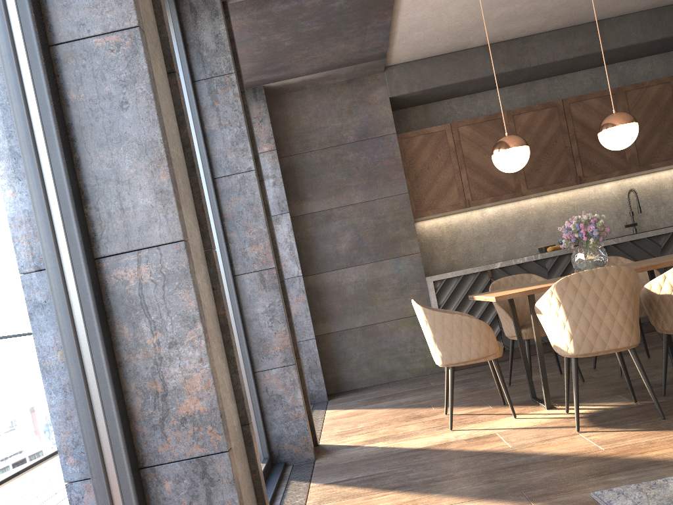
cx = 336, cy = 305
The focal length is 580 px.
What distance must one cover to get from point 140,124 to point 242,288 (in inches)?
77.3

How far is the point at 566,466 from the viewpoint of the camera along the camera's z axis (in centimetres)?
262

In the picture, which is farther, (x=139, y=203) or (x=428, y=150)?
(x=428, y=150)

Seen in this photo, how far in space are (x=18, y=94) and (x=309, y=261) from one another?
433 centimetres

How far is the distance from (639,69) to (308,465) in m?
5.48

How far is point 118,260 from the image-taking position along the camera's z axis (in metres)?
1.62

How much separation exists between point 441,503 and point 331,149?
4.05 metres

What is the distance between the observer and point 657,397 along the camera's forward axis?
3398 millimetres

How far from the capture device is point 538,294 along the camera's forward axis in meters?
4.51

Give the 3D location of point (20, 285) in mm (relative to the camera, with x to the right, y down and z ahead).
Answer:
(-710, -45, 1301)

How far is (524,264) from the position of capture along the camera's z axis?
5.63m

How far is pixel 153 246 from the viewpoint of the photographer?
63.9 inches

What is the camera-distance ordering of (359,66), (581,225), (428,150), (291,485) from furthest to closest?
(428,150) > (359,66) > (581,225) > (291,485)

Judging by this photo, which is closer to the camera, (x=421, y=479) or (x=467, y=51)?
(x=421, y=479)

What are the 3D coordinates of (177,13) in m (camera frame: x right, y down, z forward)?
(-0.95, -1.73, 3.44)

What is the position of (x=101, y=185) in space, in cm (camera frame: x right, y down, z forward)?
(-65, -34, 161)

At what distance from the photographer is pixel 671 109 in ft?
18.9

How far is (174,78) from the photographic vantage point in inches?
76.1

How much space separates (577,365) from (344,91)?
3.75 meters

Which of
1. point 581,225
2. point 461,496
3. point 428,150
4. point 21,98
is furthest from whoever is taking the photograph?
point 428,150

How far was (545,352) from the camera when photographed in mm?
5647

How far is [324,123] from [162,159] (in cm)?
436

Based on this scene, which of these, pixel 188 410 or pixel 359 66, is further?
pixel 359 66
